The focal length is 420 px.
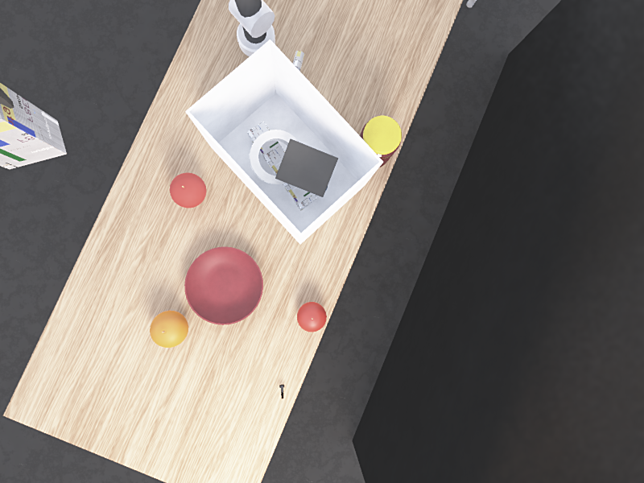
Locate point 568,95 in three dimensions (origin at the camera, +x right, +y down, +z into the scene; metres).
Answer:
(0.641, -0.380, 1.103)

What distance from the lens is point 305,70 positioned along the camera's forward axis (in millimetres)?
989

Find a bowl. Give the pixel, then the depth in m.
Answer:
(224,286), 0.943 m

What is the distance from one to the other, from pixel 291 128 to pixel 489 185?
75.3 centimetres

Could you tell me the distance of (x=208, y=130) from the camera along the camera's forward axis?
873 millimetres

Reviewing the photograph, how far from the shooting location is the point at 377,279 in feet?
5.71

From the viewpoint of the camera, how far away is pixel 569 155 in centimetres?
97.0

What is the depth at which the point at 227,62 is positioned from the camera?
980 mm

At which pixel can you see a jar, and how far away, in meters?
(382, 136), 0.857 meters

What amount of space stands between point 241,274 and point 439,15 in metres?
0.77

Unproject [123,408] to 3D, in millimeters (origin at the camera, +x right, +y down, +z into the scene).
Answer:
(-429, 362, 918)

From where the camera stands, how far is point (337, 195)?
0.97m

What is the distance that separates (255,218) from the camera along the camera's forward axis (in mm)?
961

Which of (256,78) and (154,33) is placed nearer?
(256,78)

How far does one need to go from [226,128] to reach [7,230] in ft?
4.22

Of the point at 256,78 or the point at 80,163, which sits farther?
the point at 80,163

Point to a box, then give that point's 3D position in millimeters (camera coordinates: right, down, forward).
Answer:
(306,167), at (-31, -145, 838)

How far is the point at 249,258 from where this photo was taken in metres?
0.92

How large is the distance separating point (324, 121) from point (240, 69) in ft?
0.62
